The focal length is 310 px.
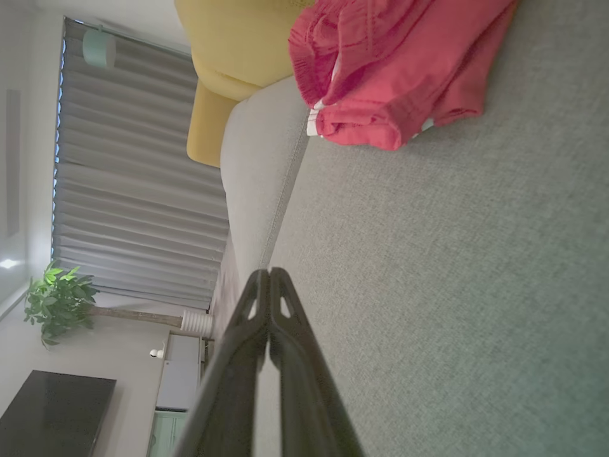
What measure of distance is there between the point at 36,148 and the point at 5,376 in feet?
7.67

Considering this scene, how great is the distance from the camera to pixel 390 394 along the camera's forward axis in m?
0.17

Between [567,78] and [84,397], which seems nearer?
[567,78]

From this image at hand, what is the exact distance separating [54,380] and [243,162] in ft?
9.08

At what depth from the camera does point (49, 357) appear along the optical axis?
2572mm

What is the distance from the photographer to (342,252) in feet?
0.80

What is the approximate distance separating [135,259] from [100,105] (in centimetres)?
181.2

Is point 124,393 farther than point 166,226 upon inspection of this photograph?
No

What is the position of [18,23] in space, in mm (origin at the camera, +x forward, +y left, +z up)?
(2590, 2600, 1897)

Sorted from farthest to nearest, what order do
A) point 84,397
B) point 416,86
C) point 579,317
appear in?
1. point 84,397
2. point 416,86
3. point 579,317

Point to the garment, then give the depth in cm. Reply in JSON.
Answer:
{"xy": [387, 69], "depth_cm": 17.7}

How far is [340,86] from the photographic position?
201 mm

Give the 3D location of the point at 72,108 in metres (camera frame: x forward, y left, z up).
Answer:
(3.117, 2.465, 1.286)

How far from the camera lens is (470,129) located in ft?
0.55

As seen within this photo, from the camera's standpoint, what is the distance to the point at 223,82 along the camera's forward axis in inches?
66.95

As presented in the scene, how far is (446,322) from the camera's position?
0.15m

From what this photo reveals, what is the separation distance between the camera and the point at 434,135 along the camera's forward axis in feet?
0.61

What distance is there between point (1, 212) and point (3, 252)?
47.3 cm
